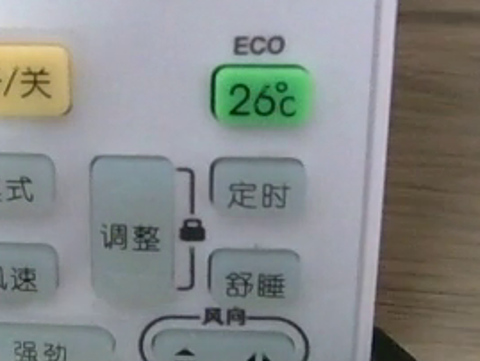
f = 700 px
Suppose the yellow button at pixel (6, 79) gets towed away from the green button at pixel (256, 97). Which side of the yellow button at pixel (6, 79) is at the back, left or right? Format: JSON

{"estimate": "right"}

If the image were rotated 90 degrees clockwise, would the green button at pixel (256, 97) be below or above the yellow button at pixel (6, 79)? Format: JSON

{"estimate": "below"}

